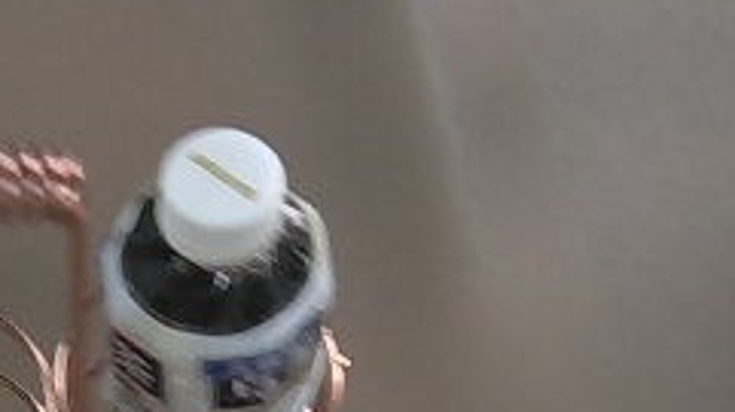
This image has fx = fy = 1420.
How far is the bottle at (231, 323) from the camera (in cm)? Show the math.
Physical size ≈ 6.2 cm
Opposite edges: (112, 333), (325, 316)
Size in the image = √((325 − 112)² + (333 − 316)²) = 214 px
Distance from the camera = focal length × physical size ÷ size in the image = 1420 × 6.2 ÷ 214 = 41.1 cm
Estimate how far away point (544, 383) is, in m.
0.57
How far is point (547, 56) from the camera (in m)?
0.64
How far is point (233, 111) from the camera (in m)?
0.62
